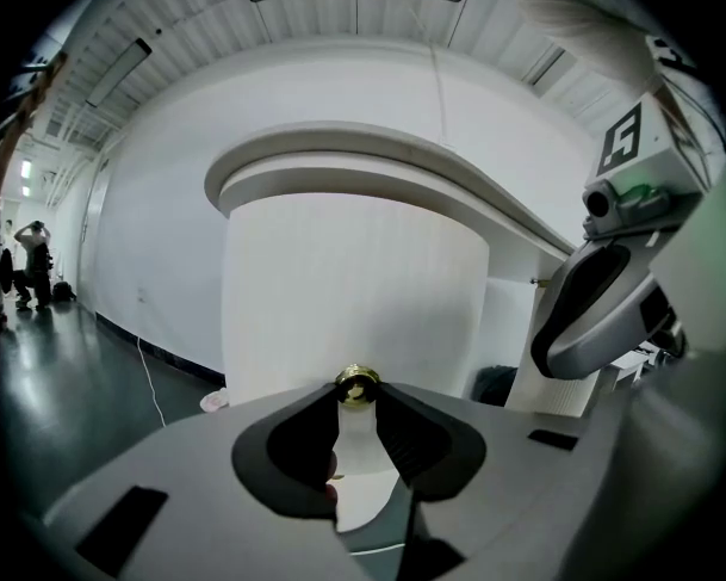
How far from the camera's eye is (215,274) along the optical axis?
72.8 cm

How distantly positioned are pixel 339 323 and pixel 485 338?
2.818 ft

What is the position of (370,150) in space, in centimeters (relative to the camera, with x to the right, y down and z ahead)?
(0.5, -10.9, 12.1)

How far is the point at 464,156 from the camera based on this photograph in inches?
27.74

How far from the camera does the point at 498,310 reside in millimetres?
718

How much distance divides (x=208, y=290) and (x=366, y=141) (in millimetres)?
993

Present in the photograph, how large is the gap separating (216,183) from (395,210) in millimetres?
216

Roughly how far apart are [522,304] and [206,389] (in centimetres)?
163.4

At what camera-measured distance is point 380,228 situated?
120mm

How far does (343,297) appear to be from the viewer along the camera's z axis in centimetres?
12.0

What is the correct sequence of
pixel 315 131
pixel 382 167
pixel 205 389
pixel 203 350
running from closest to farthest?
pixel 315 131, pixel 382 167, pixel 205 389, pixel 203 350

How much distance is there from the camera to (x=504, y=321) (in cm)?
72.3

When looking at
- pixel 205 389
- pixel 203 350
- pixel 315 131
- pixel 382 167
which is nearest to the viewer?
pixel 315 131

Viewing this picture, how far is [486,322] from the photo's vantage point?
2.349ft

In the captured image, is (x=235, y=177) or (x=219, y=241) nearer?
(x=235, y=177)

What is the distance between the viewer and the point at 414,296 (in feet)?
0.41

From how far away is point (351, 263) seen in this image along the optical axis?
0.394ft

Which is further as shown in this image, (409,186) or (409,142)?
(409,186)

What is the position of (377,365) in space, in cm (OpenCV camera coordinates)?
(1.0, 5.3, 12.0)

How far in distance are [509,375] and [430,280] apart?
2.670 ft

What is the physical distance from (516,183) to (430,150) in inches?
43.10

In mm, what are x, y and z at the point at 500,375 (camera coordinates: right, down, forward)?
(592, 363, 619)
